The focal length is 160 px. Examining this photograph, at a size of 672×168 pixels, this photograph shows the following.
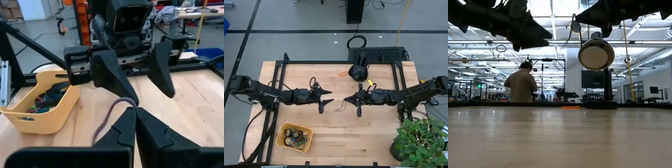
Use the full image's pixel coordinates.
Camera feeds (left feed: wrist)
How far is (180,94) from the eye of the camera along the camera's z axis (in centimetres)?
48.5

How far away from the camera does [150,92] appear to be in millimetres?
508

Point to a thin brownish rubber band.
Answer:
(108, 114)

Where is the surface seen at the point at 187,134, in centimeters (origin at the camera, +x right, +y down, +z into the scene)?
(17.1, 11.3, 35.7)

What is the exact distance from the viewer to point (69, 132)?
15.45 inches

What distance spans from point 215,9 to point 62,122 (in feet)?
8.245

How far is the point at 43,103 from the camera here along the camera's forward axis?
0.405 m

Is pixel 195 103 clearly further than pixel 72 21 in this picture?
No

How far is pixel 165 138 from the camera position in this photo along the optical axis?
2.48 inches

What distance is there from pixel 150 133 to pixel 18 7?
6382mm

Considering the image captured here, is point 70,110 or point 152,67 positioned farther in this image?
point 70,110

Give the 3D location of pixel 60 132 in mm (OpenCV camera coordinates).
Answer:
(-124, 118, 395)

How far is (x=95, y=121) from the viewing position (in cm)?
41.8

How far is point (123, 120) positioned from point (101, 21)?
8.57 inches

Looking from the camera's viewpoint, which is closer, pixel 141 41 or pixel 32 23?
pixel 141 41

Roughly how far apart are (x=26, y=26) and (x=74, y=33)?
333.5 cm

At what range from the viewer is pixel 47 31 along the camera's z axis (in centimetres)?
423.8

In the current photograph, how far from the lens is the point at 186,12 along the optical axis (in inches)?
82.43
